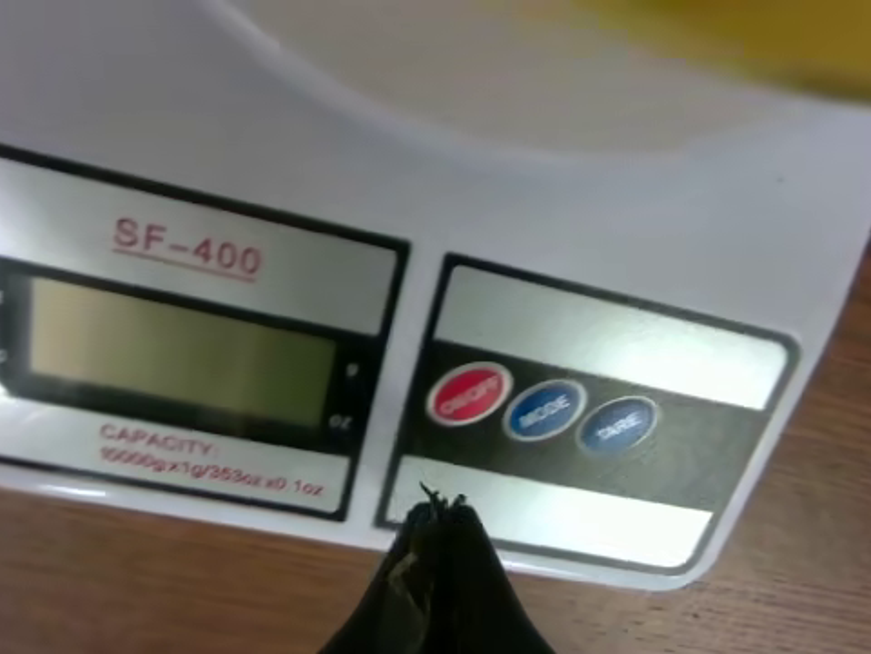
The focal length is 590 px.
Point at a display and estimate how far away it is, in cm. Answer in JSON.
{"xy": [117, 342], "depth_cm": 9.9}
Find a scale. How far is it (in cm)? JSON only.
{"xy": [302, 306], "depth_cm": 9.9}
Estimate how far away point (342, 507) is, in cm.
11.3
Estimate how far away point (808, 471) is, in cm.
14.0
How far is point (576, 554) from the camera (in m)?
0.121
